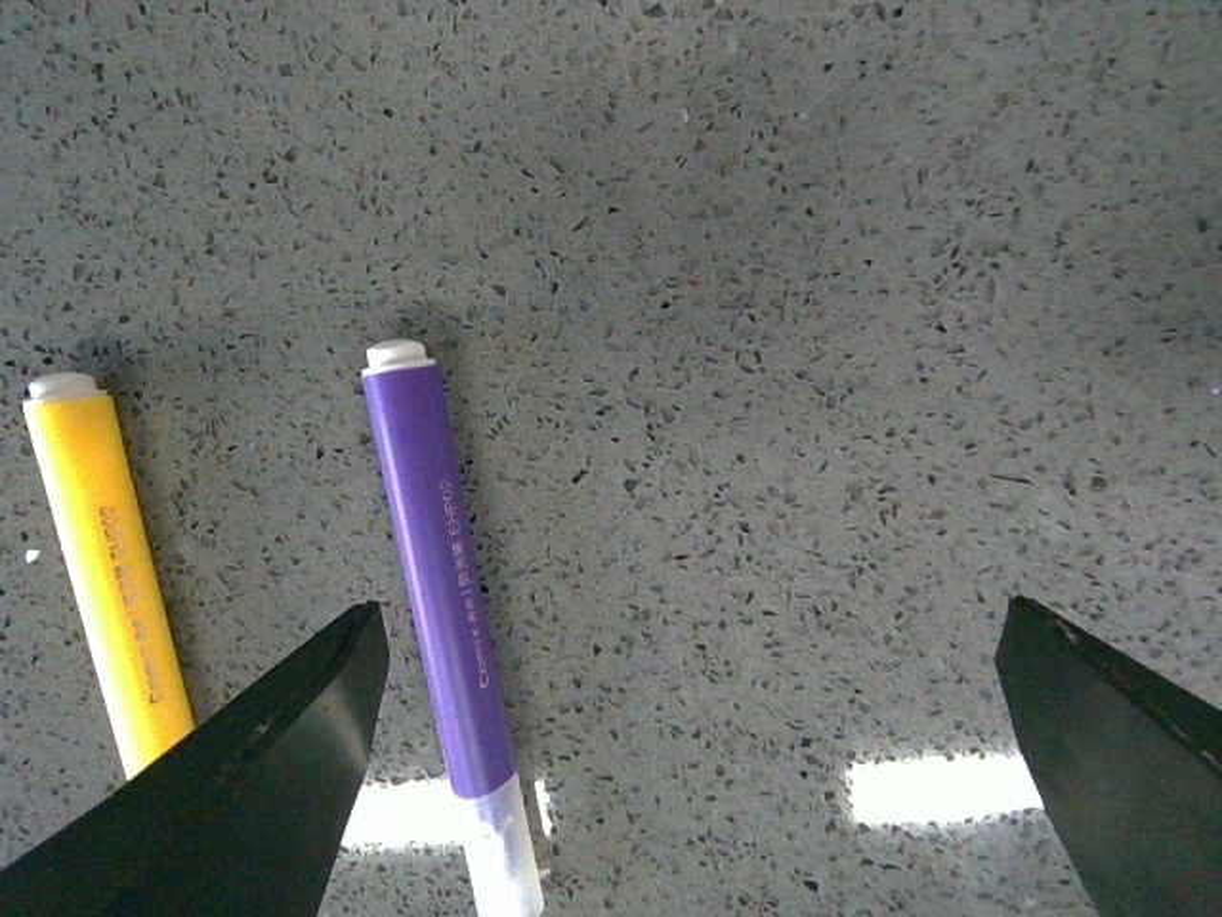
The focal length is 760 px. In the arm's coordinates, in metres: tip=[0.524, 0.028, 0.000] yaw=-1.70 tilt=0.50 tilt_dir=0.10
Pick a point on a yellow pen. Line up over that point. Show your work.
Yellow pen: pixel (69, 411)
Spot straight below the gripper: (684, 561)
Offset right in the picture ≈ -0.128 m
Offset up in the picture ≈ 0.029 m
Picture right, in the arm's axes = (cos(yaw), sin(yaw)) = (cos(-1.70), sin(-1.70)) = (-0.129, -0.992)
Picture up, in the arm's axes = (-sin(yaw), cos(yaw)) = (0.992, -0.129)
Move = offset right · picture right + offset up · picture up = -0.128 · (-0.129, -0.992) + 0.029 · (0.992, -0.129) = (0.045, 0.123) m
New position = tip + move = (0.524, 0.028) + (0.045, 0.123) = (0.569, 0.151) m
Distance to move = √(0.045² + 0.123²) = 0.131 m
Lined up before moving (within 0.02 m)? 0.131 ≥ 0.02, so no
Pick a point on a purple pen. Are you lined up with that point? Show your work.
Purple pen: pixel (405, 392)
Spot straight below the gripper: (684, 561)
Offset right in the picture ≈ -0.056 m
Offset up in the picture ≈ 0.033 m
Picture right, in the arm's axes = (cos(yaw), sin(yaw)) = (cos(-1.70), sin(-1.70)) = (-0.129, -0.992)
Picture up, in the arm's axes = (-sin(yaw), cos(yaw)) = (0.992, -0.129)
Move = offset right · picture right + offset up · picture up = -0.056 · (-0.129, -0.992) + 0.033 · (0.992, -0.129) = (0.040, 0.051) m
New position = tip + move = (0.524, 0.028) + (0.040, 0.051) = (0.564, 0.079) m
Distance to move = √(0.040² + 0.051²) = 0.065 m
Lined up (within 0.02 m)? 0.065 ≥ 0.02, so no
